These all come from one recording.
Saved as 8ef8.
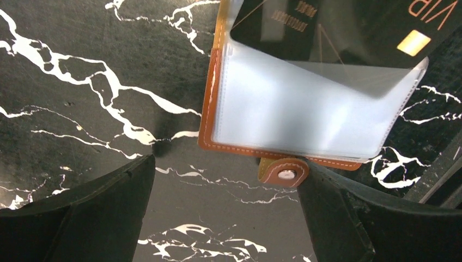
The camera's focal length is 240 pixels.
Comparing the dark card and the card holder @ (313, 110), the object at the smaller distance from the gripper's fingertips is the card holder.
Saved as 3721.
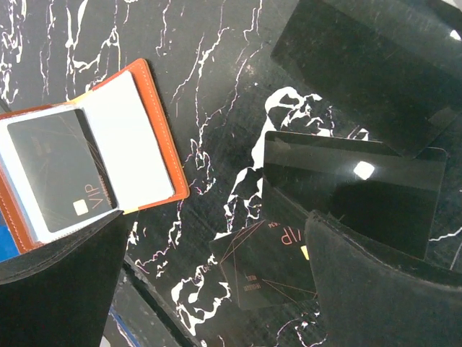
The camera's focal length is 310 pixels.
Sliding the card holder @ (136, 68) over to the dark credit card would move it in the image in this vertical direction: down.
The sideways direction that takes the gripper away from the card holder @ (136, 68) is right.
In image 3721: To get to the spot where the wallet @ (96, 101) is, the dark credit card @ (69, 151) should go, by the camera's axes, 0.7 inches right, 1.6 inches up and 0.2 inches forward.
